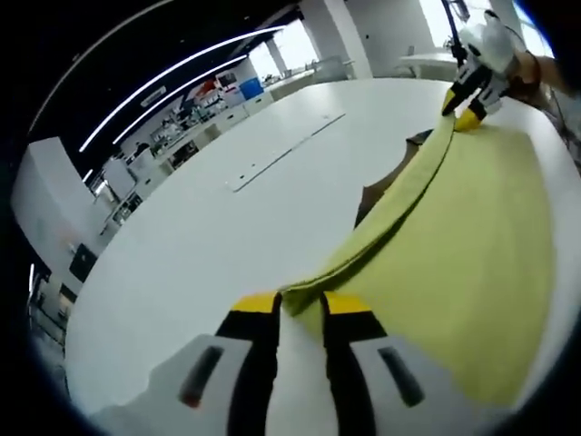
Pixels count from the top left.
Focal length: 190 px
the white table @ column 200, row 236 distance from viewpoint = 0.259m
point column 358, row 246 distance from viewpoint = 0.144m
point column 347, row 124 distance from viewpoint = 0.333m
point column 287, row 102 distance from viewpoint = 0.728m
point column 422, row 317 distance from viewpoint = 0.089m
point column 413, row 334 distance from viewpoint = 0.085m
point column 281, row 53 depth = 4.132m
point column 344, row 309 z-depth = 0.089m
